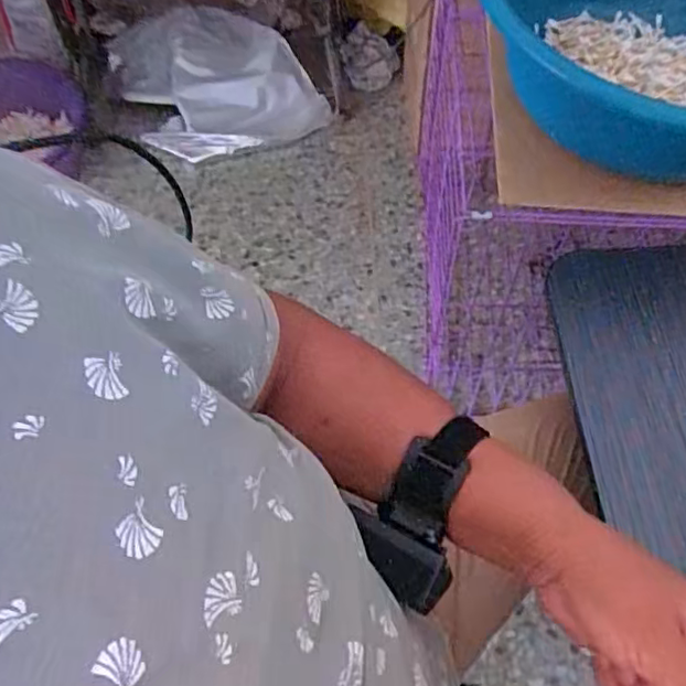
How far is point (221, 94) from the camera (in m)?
1.339
